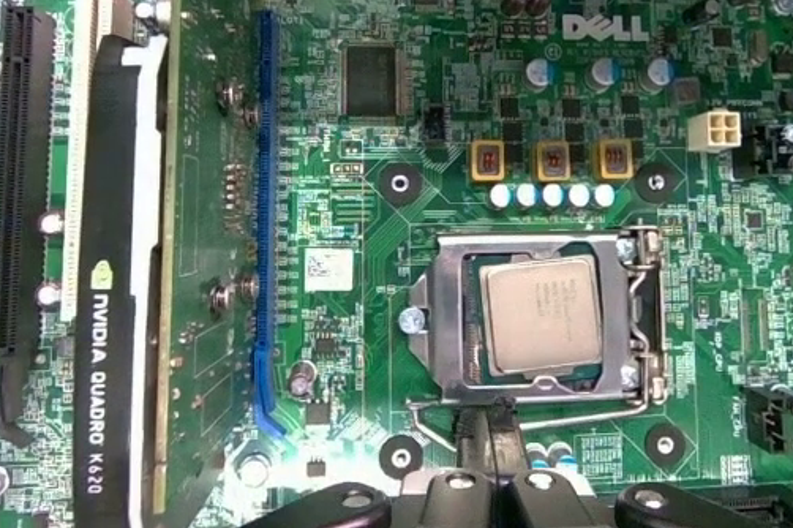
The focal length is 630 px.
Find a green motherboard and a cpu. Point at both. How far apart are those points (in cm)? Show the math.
Green motherboard: at (342, 206), depth ~ 17.6 cm
Cpu: at (542, 313), depth ~ 17.3 cm
Offset in the image plane ~ 6.3 cm
Depth offset = 17.6 - 17.3 = 0.3 cm
Total distance = sqrt(offset in the image plane**2 + depth offset**2) = sqrt(6.3**2 + 0.3**2) = 6.3 cm
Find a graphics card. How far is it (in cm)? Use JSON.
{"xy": [111, 258], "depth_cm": 10.2}
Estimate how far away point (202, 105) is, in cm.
11.6
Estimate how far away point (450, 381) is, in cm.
17.2
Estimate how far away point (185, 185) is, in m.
0.108
